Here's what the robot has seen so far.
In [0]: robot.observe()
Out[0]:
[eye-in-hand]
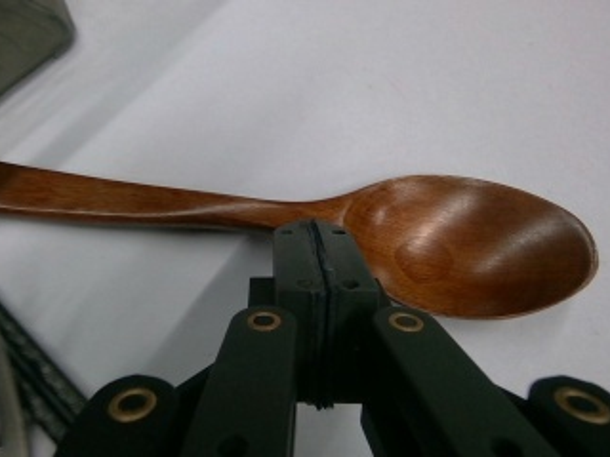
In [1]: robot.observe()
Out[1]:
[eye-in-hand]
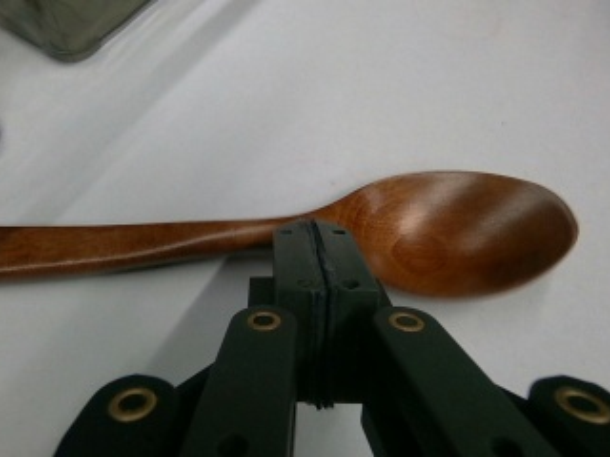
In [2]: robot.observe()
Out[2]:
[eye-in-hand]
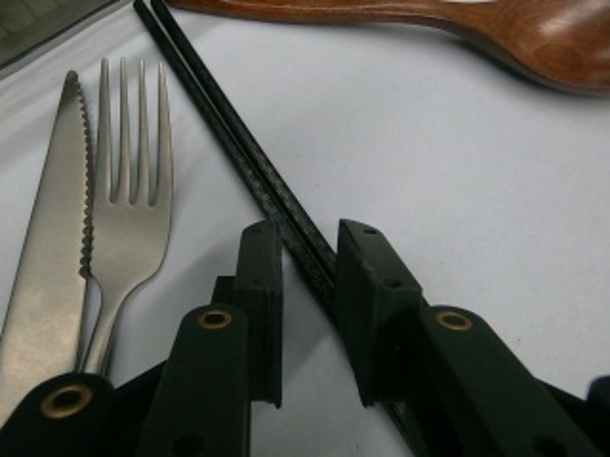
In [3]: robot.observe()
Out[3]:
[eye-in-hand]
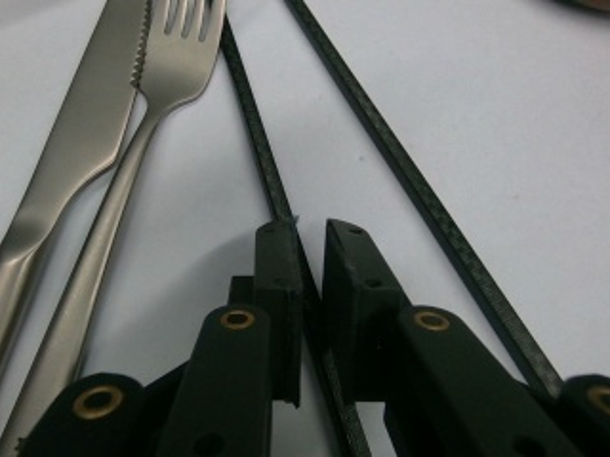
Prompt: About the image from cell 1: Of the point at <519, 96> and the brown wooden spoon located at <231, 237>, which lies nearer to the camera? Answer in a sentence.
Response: Of the brown wooden spoon located at <231, 237> and the point at <519, 96>, the one nearer the lens is the brown wooden spoon located at <231, 237>.

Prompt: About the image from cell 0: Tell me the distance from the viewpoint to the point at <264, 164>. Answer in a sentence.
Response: Looking through the camera, the point at <264, 164> is about 134mm away.

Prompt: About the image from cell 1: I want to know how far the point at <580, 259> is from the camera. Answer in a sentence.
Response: The point at <580, 259> is at a depth of 143mm.

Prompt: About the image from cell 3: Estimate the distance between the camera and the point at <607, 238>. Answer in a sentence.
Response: The scene depth at the point at <607, 238> is 135mm.

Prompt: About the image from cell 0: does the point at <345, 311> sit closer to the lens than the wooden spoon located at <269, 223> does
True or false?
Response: True.

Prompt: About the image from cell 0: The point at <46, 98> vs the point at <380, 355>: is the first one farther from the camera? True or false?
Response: True.

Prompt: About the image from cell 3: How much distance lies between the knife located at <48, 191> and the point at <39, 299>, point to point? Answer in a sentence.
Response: The actual distance between the knife located at <48, 191> and the point at <39, 299> is close to 31mm.

